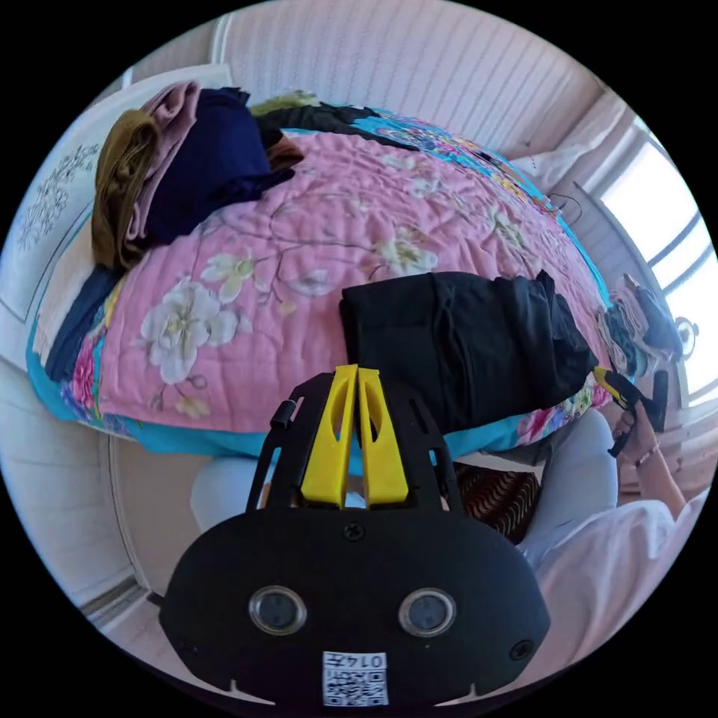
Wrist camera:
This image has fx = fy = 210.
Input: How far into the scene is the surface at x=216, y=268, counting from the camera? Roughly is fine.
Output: Somewhere near 22 cm.
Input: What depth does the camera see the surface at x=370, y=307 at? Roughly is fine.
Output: About 24 cm.
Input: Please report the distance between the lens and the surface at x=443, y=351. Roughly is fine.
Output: About 26 cm.
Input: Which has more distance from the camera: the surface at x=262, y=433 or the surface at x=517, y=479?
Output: The surface at x=517, y=479.
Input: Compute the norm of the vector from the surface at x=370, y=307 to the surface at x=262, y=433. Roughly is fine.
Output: It's about 20 cm.
